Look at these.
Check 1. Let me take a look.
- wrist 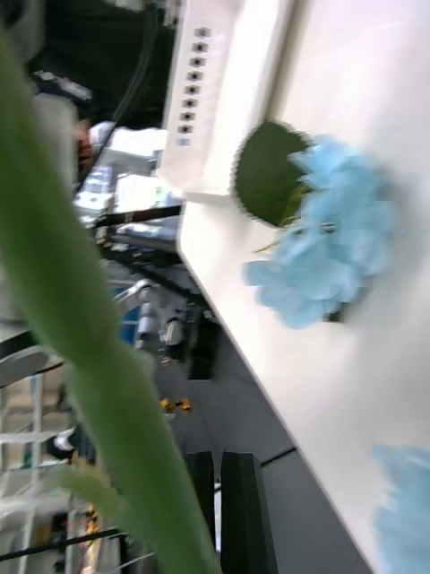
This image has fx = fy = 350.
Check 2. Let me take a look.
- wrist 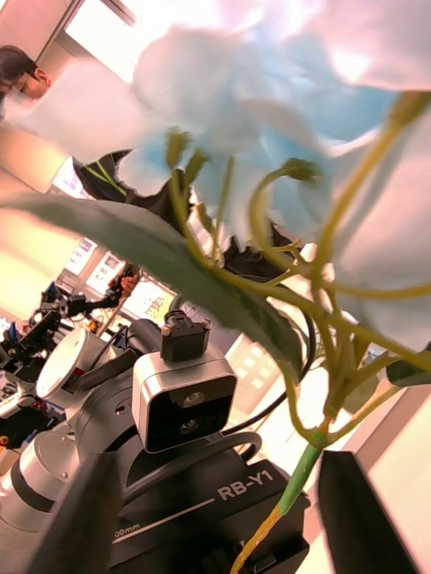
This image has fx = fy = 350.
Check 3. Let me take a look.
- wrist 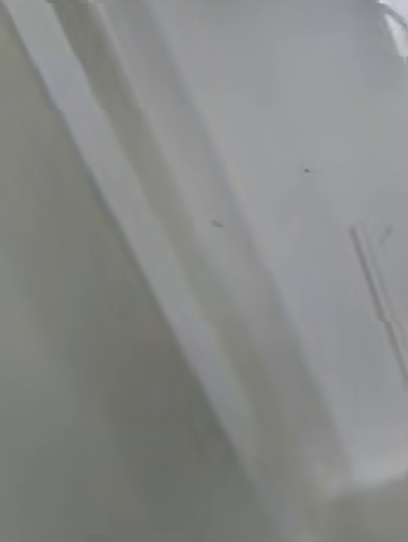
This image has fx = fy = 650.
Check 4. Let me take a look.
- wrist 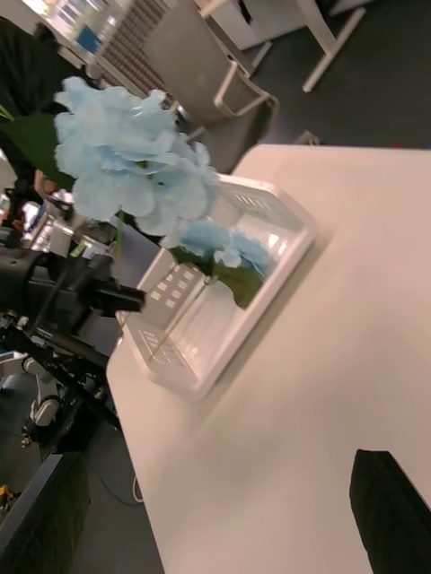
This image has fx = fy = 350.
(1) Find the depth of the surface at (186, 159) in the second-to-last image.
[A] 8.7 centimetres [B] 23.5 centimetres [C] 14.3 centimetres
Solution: [B] 23.5 centimetres
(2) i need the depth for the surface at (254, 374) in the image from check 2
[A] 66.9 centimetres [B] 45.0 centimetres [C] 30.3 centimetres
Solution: [A] 66.9 centimetres
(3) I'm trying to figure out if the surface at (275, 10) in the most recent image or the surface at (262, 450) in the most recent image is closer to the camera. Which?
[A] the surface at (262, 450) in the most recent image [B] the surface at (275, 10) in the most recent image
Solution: [A] the surface at (262, 450) in the most recent image
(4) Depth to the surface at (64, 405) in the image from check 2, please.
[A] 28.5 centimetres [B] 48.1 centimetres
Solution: [A] 28.5 centimetres
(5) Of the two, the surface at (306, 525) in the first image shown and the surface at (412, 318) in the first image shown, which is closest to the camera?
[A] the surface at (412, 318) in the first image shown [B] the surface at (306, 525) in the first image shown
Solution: [A] the surface at (412, 318) in the first image shown
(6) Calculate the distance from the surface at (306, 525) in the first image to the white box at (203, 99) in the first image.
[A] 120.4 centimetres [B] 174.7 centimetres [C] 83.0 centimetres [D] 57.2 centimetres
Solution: [B] 174.7 centimetres
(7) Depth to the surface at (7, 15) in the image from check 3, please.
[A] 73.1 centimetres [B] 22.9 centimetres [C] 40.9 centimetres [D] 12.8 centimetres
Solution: [B] 22.9 centimetres
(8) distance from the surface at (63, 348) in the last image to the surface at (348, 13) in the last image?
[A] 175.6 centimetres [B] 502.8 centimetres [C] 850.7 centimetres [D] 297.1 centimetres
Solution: [D] 297.1 centimetres
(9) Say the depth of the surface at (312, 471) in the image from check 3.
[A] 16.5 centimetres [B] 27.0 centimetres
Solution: [B] 27.0 centimetres
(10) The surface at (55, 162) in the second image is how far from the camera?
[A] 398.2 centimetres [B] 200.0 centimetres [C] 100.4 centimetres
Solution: [A] 398.2 centimetres
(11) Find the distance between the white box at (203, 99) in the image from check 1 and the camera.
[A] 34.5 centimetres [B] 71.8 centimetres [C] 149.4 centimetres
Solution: [B] 71.8 centimetres
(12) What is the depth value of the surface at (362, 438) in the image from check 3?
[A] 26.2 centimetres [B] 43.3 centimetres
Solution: [A] 26.2 centimetres
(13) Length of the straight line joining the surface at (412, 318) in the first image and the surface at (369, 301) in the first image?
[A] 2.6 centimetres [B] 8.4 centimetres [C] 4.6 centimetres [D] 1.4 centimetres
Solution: [C] 4.6 centimetres
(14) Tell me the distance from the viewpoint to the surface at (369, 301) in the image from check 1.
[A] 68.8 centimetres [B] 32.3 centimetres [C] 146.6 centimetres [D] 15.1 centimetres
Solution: [B] 32.3 centimetres
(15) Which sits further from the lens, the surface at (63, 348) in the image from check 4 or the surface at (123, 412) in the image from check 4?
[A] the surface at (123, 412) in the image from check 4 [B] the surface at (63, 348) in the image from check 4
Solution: [B] the surface at (63, 348) in the image from check 4
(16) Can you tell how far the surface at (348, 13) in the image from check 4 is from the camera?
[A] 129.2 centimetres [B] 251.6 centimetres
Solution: [B] 251.6 centimetres
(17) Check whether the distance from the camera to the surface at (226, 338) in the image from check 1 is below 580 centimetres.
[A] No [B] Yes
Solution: [B] Yes
